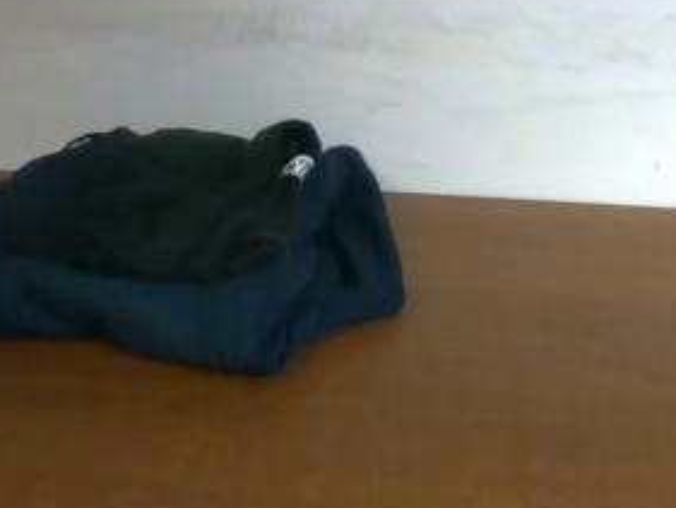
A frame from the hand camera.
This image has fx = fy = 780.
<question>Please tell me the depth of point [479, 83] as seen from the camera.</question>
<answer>58.2 centimeters, roughly.</answer>
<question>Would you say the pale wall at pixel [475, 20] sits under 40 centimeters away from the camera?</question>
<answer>nope</answer>
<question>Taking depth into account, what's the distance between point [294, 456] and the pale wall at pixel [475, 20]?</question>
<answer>35.3 centimeters or so.</answer>
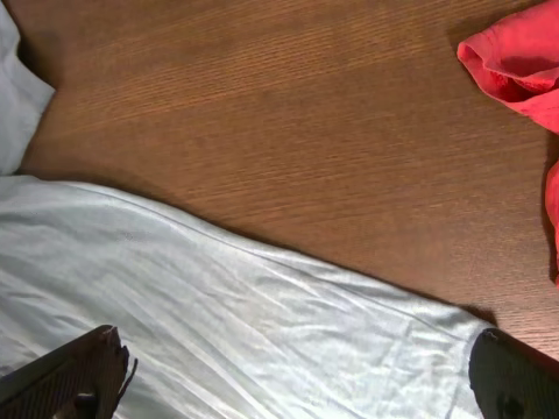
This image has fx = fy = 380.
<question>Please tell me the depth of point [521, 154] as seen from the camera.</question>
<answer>24.6 centimeters, roughly.</answer>
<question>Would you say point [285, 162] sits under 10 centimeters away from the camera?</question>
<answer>nope</answer>
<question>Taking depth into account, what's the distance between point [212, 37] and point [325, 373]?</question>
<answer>26.7 centimeters or so.</answer>
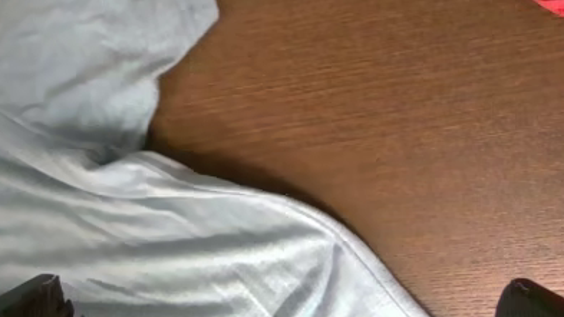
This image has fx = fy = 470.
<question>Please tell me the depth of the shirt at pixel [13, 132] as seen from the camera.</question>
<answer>30.8 centimeters, roughly.</answer>
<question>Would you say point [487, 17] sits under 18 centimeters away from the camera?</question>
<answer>nope</answer>
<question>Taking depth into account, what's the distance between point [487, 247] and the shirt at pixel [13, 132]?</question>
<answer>30.8 centimeters or so.</answer>
